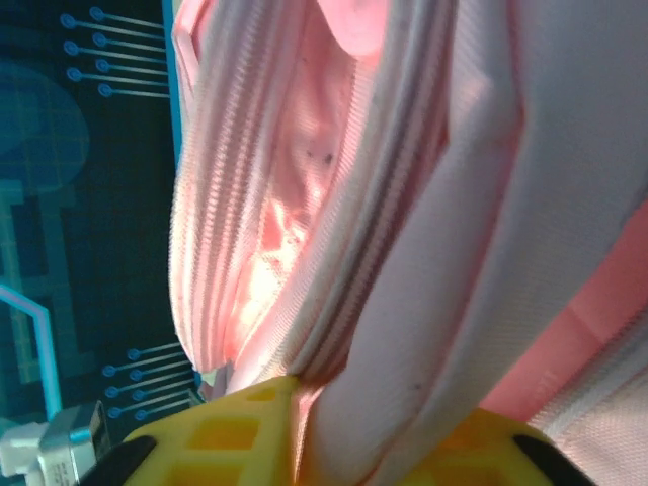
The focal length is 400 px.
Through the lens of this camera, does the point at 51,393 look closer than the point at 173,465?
No

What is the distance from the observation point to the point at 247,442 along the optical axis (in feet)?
0.207

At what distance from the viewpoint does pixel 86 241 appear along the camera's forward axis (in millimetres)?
614

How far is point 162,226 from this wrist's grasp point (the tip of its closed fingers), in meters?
0.654

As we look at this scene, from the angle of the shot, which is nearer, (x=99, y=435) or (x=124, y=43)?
(x=99, y=435)

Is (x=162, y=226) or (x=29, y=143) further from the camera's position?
(x=162, y=226)

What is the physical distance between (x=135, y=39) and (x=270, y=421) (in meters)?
0.733

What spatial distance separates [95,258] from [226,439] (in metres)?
0.657

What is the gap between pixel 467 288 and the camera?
61 mm

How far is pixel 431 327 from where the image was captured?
0.061 meters

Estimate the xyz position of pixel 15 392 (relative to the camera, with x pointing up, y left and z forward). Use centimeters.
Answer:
(-21.3, 45.5, 57.6)

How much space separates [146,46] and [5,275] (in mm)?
412

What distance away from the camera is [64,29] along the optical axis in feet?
1.891

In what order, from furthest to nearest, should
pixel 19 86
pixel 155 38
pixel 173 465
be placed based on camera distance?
pixel 155 38
pixel 19 86
pixel 173 465

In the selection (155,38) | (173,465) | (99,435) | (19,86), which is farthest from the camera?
(155,38)

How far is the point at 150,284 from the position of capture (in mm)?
674

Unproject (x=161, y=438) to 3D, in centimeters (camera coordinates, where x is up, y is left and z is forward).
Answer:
(-3.1, 2.6, 6.3)

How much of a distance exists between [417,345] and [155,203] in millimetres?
685

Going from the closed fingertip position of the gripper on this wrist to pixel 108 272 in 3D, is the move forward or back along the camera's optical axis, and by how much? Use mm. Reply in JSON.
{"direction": "forward", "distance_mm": 543}

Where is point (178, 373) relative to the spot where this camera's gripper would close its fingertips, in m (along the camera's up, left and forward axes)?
(-0.193, 0.267, 0.620)

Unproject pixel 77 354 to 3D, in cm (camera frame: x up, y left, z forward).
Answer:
(-17.0, 39.0, 61.8)

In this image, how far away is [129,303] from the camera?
2.153 feet

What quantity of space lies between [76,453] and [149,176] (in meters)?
0.538

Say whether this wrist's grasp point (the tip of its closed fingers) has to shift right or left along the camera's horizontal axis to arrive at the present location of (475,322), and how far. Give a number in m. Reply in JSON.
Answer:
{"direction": "right", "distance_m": 0.021}

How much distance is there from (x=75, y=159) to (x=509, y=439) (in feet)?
2.276

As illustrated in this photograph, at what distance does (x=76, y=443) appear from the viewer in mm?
201

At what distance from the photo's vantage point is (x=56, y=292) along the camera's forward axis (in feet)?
1.956
